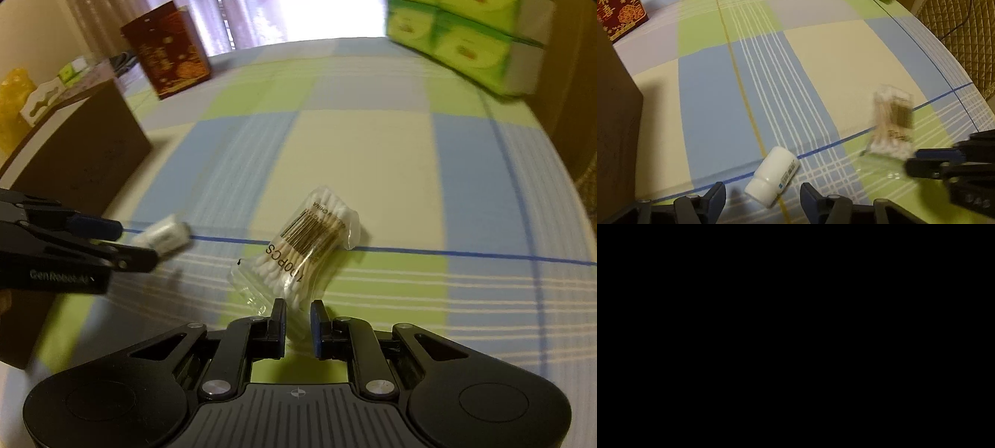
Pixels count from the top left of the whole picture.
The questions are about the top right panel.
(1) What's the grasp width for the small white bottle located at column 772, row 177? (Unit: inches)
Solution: The estimated width of the small white bottle located at column 772, row 177 is 1.1 in.
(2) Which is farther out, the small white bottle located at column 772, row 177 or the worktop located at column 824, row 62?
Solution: Measured from the camera, the farther of the small white bottle located at column 772, row 177 and the worktop located at column 824, row 62 is the worktop.
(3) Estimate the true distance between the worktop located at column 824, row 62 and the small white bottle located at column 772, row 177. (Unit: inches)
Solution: Measured point to point, the worktop located at column 824, row 62 and the small white bottle located at column 772, row 177 are 6.5 in apart.
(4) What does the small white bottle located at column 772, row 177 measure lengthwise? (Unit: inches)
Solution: The longest measurement of the small white bottle located at column 772, row 177 is around 1.9 in.
